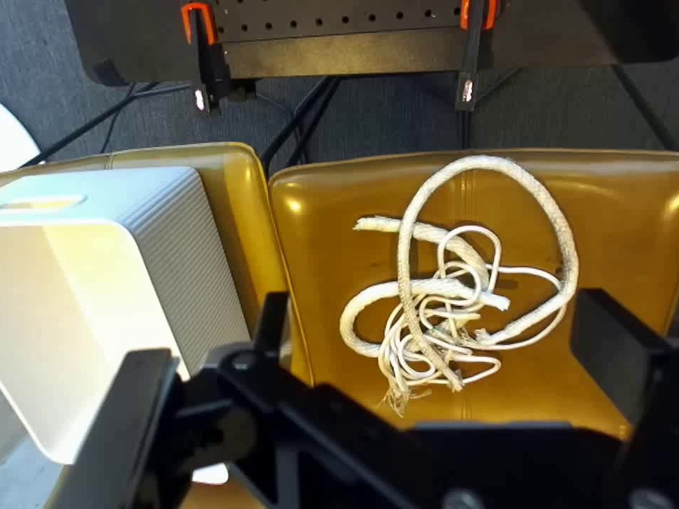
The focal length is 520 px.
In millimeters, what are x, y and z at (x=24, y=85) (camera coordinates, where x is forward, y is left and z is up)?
(1504, 912, 489)

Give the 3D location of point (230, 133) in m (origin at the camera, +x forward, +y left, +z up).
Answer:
(1.446, 0.304, 0.338)

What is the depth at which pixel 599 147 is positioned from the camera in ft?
4.059

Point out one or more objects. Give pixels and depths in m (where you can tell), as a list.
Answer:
- tan chair (632, 233): 0.545 m
- rope (443, 287)

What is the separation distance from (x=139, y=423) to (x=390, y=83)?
50.74 inches

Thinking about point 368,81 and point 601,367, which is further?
point 368,81

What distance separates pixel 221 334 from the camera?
0.641 meters

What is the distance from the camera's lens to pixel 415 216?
22.90 inches

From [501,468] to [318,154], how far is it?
1.381 metres

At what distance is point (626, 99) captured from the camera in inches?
46.33

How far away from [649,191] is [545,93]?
77.1 cm

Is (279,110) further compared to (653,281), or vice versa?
(279,110)

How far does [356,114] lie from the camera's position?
1347 mm

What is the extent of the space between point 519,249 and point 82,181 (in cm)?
51.7

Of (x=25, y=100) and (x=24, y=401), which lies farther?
(x=25, y=100)

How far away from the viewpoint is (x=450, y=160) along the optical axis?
0.568m

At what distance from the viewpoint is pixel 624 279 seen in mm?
570

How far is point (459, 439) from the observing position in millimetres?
92
